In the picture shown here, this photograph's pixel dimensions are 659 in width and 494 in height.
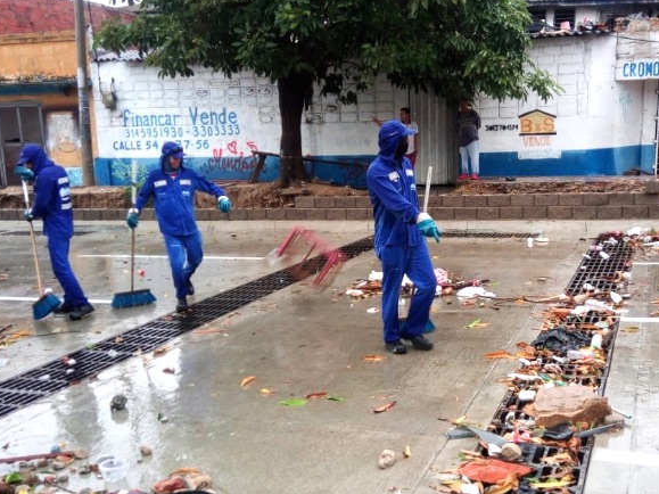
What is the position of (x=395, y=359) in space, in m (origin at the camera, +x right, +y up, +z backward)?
(0.54, -0.91, -5.69)

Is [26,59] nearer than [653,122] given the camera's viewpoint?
No

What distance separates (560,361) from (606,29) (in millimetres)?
10911

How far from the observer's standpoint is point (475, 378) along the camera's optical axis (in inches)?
201

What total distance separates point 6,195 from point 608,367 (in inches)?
603

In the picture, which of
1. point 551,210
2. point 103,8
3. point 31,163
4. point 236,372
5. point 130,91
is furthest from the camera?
point 103,8

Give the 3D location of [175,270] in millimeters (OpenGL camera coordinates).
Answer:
(-1602, -246, -7569)

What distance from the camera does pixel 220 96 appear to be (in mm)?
16733

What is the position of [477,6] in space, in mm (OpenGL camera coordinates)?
(2630, 4283, -12291)

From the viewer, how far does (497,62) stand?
12.0 m

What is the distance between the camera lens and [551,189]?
506 inches

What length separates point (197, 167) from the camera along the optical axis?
17199mm

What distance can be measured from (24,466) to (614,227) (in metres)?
9.65

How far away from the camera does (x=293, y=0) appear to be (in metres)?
11.3

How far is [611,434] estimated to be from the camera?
13.3 feet

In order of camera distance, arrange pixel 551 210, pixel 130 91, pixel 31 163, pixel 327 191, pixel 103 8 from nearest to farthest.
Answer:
pixel 31 163, pixel 551 210, pixel 327 191, pixel 130 91, pixel 103 8

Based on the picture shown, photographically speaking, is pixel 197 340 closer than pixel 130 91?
Yes

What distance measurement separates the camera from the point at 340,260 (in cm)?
983

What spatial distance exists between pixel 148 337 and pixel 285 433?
2742 millimetres

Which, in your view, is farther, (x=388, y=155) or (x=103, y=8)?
(x=103, y=8)

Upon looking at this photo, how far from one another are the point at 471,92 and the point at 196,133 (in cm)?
704

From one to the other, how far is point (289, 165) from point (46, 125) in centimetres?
791

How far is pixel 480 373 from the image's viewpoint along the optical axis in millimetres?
5183
